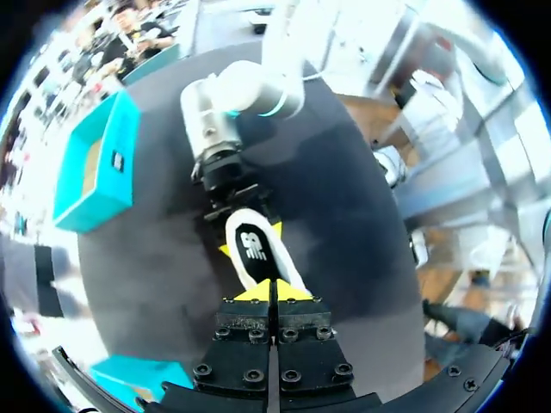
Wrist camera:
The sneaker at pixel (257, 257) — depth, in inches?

Around 12.5 in.

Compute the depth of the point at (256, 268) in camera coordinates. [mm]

Around 310 mm.

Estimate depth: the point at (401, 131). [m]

Around 0.925 m.

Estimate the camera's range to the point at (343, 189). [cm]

Around 39.3 cm.

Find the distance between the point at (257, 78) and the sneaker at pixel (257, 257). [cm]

Around 30.8 cm.

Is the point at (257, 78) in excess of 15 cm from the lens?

Yes.

